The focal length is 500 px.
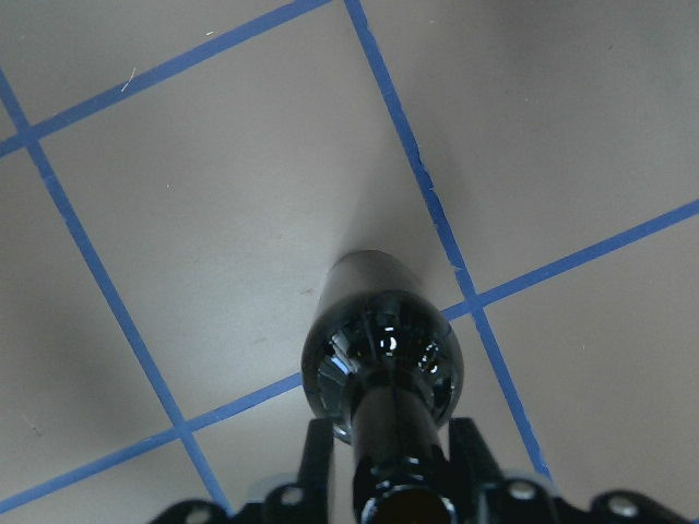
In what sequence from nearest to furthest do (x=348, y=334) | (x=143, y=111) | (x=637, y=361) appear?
1. (x=348, y=334)
2. (x=143, y=111)
3. (x=637, y=361)

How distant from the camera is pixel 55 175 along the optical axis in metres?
0.35

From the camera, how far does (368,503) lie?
0.408ft

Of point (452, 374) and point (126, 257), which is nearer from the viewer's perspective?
point (452, 374)

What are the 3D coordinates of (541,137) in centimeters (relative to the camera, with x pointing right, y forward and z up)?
(13.0, 35.5, 8.6)

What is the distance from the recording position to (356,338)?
20.5 cm

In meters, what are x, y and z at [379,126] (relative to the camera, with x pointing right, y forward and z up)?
(0.016, 0.352, 0.093)

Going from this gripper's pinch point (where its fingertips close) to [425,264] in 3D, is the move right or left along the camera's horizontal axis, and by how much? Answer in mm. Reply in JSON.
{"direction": "right", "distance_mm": 40}

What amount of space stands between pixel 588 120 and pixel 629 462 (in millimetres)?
267

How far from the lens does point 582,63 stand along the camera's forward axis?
1.140ft

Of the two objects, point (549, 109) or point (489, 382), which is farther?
point (489, 382)

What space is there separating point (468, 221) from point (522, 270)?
55 mm

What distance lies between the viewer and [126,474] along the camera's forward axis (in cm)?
39.1

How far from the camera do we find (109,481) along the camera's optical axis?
1.286 feet

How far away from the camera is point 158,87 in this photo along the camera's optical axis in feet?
1.13

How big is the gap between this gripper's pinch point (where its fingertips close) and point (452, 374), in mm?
60

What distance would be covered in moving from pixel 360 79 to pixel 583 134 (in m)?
0.16

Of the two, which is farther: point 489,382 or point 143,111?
point 489,382

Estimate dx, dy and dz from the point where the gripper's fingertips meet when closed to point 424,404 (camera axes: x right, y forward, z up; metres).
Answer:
(0.014, 0.022, 0.008)

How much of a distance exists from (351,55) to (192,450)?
31.5 cm

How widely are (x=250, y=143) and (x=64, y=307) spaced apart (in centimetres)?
18.2

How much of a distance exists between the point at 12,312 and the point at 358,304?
297 millimetres

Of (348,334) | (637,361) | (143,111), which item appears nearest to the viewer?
(348,334)

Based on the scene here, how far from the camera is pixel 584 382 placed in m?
0.39

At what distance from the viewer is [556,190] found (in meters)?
0.36

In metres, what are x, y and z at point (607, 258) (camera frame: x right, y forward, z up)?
(0.185, 0.370, 0.000)

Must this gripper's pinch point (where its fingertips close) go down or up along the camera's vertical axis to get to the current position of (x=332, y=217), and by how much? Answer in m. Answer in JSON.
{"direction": "up", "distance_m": 0.089}
